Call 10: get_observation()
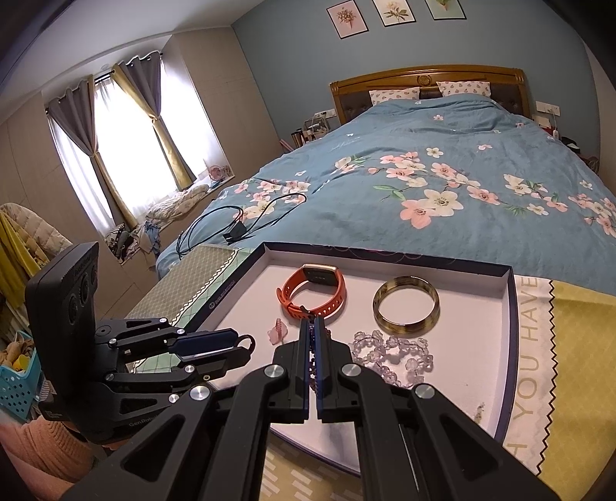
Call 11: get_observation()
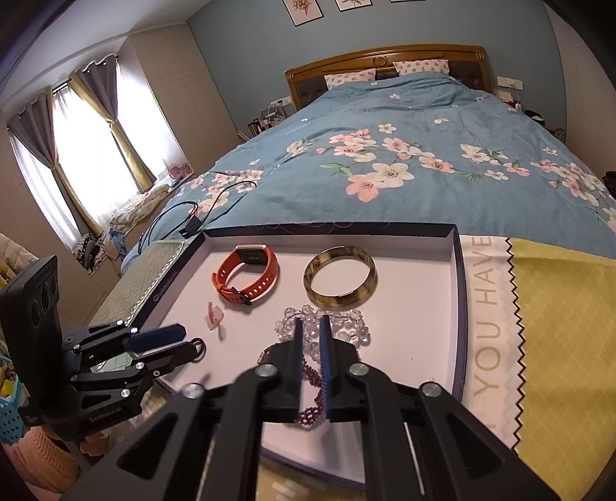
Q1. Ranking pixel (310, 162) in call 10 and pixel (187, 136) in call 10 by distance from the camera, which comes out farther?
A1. Pixel (187, 136) in call 10

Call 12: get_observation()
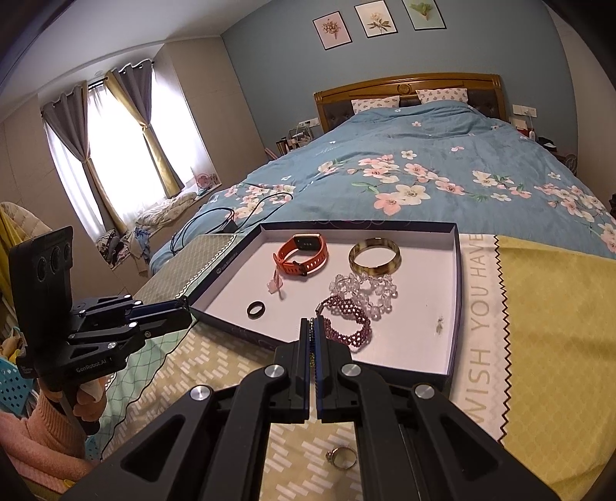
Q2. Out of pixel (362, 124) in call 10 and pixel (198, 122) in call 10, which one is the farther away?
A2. Pixel (198, 122) in call 10

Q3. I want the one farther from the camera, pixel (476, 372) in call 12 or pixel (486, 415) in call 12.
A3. Pixel (476, 372) in call 12

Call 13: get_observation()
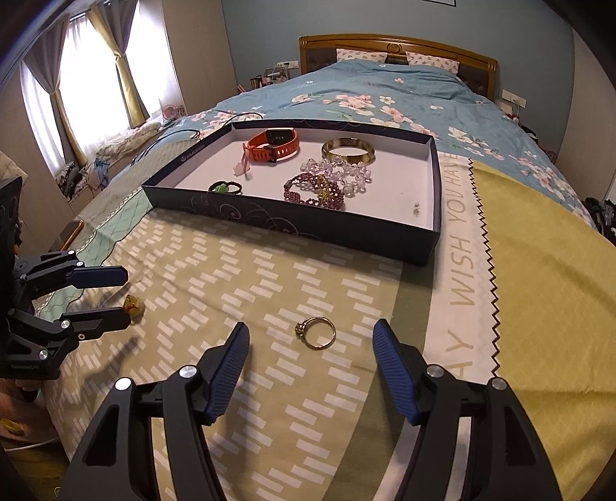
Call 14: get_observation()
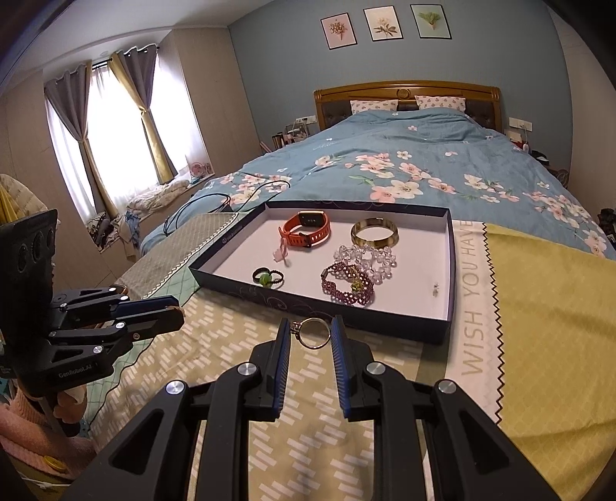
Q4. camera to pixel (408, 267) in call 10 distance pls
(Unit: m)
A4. 0.22 m

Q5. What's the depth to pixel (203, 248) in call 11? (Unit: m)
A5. 0.30 m

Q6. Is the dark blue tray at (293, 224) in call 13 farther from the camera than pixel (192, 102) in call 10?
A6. No

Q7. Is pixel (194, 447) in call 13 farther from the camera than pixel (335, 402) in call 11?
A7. No

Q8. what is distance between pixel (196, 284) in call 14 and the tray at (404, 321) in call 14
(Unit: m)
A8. 0.26 m

